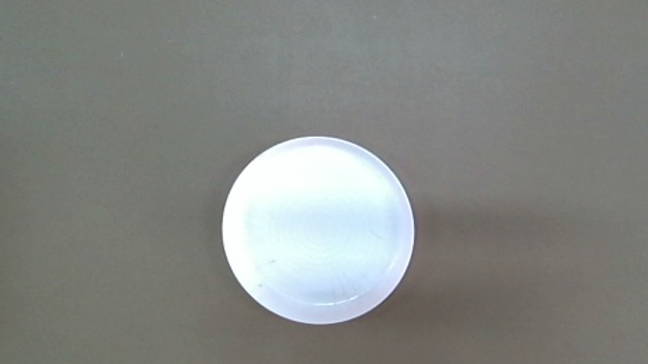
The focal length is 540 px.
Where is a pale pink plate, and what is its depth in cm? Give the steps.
Location: (318, 229)
Endpoints: (222, 230), (414, 230)
Apparent size = 414 - 222 = 192 px
True size ≈ 18.7 cm
Depth = focal length · true size / apparent size = 540 · 18.7 / 192 = 52.6 cm
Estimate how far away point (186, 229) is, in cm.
53.7
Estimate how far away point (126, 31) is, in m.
0.502
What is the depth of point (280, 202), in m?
0.529
